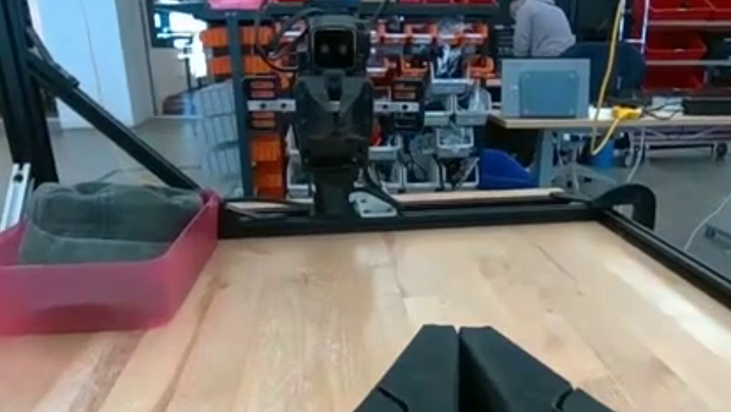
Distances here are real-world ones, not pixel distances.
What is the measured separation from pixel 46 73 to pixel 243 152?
2097mm

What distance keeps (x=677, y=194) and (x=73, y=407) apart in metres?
3.995

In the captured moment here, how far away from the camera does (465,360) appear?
3.35 inches

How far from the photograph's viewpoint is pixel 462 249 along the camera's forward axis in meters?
0.686

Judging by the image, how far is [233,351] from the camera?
0.475 metres

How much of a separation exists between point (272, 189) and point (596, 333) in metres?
2.452

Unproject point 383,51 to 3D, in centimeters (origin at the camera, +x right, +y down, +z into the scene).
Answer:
(7.5, -60.8, 229.8)

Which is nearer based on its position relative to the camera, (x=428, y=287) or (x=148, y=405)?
(x=148, y=405)

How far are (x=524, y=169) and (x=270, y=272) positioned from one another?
7.815 ft

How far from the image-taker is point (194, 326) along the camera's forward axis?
0.520 m

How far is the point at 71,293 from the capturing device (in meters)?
0.495

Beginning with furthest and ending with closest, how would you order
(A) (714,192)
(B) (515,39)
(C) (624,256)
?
1. (A) (714,192)
2. (B) (515,39)
3. (C) (624,256)

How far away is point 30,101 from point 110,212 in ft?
0.708

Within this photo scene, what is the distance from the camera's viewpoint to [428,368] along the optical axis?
0.079m

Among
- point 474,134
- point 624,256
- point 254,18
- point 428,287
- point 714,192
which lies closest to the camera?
point 428,287

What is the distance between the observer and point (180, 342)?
492 mm

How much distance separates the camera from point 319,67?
1.975ft

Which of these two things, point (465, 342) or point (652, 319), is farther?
point (652, 319)

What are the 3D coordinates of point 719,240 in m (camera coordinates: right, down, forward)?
(1.912, 0.184, 2.940)

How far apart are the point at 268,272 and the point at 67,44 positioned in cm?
510.8

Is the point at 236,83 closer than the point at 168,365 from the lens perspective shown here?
No

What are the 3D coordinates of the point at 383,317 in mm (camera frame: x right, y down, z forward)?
(17, 103, 520)

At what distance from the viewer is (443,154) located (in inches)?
92.42
